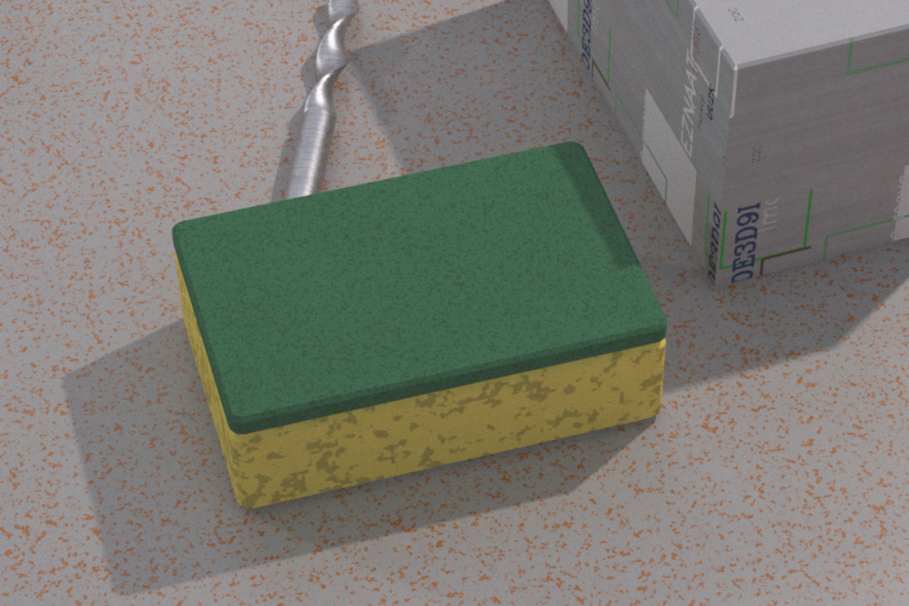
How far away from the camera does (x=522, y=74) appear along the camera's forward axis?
2.314ft

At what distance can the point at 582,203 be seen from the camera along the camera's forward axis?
0.620 m

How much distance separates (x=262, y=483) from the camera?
590 millimetres

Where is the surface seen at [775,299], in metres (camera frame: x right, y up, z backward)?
(0.081, 0.001, -0.643)

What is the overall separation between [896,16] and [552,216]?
0.095 metres

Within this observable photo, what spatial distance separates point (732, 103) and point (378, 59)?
5.56 inches

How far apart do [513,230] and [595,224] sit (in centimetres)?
2.0

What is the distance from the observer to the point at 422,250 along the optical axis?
61.0 centimetres

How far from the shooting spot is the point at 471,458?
1.985ft

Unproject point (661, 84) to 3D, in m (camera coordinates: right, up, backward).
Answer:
(0.053, 0.056, -0.647)

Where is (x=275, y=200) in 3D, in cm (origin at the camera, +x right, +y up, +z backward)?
(-4.7, 2.7, -67.1)

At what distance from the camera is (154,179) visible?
677 millimetres

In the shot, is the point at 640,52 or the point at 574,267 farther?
the point at 640,52

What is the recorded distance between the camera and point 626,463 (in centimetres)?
60.6

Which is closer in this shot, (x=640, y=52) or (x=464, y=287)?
(x=464, y=287)

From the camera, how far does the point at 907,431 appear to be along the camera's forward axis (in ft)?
2.007

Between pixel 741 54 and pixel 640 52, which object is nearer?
pixel 741 54

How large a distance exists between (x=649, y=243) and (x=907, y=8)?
0.095m

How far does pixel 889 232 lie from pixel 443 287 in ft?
0.415

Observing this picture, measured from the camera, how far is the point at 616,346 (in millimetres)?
591

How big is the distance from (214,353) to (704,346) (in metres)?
0.126
